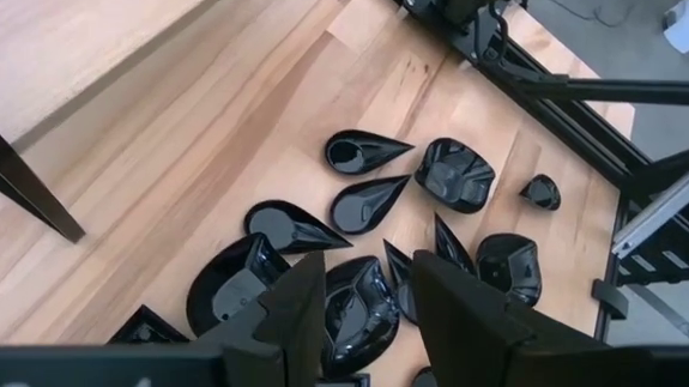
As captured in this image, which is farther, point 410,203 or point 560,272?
point 560,272

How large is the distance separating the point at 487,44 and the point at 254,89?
1.056 feet

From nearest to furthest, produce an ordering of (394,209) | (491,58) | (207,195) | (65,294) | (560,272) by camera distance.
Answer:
(65,294) → (207,195) → (394,209) → (560,272) → (491,58)

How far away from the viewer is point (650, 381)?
3.5 cm

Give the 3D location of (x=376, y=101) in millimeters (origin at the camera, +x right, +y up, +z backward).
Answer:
(37, 106, -450)

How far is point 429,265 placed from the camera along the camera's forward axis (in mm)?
92

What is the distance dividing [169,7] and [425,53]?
36.2cm

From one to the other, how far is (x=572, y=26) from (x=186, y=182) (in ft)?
8.80

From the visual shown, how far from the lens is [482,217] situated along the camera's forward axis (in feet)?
1.50

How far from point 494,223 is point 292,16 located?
1.095ft

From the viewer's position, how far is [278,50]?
41.9 centimetres

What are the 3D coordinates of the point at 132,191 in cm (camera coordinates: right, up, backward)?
(-17.6, 0.2, -31.6)

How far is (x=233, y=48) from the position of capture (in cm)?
39.7

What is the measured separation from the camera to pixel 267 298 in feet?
0.25

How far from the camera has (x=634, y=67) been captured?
2471mm

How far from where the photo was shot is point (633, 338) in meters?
1.67

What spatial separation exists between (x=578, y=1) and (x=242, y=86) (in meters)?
2.81

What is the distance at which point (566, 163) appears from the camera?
550 millimetres

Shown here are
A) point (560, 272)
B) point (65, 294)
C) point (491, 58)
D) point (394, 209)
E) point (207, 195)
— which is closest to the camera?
point (65, 294)

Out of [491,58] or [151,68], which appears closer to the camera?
[151,68]

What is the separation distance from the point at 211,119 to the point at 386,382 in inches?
11.52

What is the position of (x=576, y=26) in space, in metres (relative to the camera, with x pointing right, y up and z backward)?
(1.391, 0.997, -2.359)
